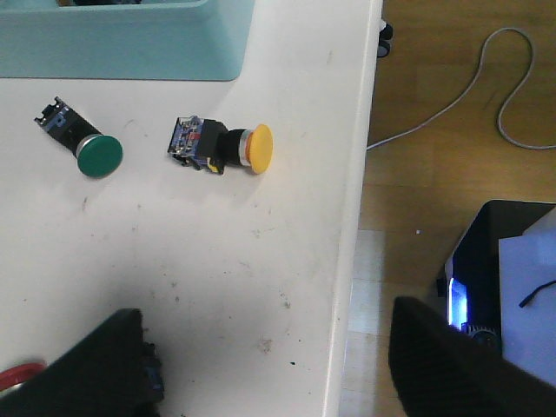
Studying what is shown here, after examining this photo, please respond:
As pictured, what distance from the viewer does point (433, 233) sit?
1011 millimetres

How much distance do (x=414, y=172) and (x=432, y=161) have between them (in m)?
0.051

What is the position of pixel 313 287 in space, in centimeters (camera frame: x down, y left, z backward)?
(6.5, -2.3, -28.2)

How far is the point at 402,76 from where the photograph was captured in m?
1.140

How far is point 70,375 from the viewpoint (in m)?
0.074

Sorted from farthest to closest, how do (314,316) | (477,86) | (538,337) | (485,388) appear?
1. (477,86)
2. (538,337)
3. (314,316)
4. (485,388)

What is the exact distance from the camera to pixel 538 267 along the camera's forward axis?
23.23 inches

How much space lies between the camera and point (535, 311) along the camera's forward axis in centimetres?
57.2

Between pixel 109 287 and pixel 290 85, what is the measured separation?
204 mm

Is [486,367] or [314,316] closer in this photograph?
[486,367]

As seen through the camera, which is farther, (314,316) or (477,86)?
(477,86)

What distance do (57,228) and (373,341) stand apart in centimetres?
82.1

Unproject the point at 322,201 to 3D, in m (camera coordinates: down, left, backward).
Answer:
(0.008, -0.031, -0.300)

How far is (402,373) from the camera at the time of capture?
0.100m

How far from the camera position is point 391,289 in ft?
3.265

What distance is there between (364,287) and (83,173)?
2.642 feet

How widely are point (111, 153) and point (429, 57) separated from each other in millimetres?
1021

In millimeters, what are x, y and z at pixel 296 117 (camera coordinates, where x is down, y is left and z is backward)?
(-55, -14, -327)

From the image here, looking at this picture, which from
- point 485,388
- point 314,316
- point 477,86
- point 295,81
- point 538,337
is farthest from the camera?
point 477,86

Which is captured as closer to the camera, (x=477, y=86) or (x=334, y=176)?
(x=334, y=176)

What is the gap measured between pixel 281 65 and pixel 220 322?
0.205 meters

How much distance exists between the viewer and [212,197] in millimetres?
318

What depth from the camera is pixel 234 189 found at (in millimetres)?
317
